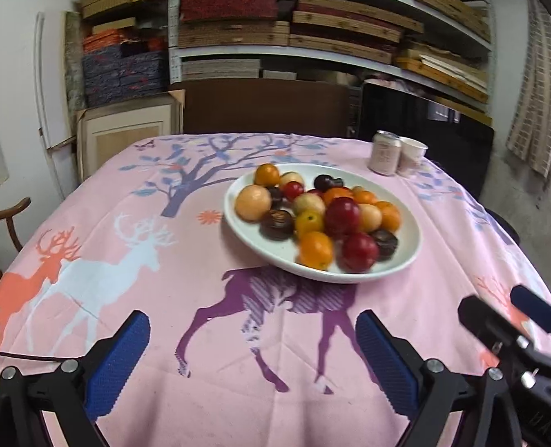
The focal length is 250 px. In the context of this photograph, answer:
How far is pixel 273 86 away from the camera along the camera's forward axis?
3.586 ft

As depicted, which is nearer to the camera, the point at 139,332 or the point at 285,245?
the point at 139,332

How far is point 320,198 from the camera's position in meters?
0.31

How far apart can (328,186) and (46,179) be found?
4.547 feet

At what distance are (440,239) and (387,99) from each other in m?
0.98

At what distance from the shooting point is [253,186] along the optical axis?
1.003 ft

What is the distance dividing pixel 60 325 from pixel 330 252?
0.28 metres

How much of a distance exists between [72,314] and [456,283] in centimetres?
43.9

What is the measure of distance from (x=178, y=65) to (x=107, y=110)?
452 millimetres

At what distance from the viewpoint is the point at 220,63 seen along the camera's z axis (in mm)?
1055

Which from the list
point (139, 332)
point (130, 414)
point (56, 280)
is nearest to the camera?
point (139, 332)

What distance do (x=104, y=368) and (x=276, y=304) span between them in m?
0.18

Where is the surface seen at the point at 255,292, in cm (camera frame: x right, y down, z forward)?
(-1.9, 6.6, 23.5)

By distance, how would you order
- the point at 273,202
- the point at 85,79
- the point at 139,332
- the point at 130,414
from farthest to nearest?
1. the point at 85,79
2. the point at 273,202
3. the point at 130,414
4. the point at 139,332

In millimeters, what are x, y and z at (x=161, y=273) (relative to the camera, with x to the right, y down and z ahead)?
(-120, 51, 241)

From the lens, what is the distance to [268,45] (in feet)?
3.25

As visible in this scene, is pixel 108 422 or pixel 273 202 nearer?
pixel 108 422

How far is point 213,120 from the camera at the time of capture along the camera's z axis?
113.9 cm

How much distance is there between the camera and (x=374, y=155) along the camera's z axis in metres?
0.52

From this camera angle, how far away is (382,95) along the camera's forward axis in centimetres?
102.2

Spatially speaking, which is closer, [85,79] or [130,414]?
[130,414]

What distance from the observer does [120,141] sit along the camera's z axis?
3.546ft

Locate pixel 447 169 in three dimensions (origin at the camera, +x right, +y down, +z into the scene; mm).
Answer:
(999, -328, 1190)
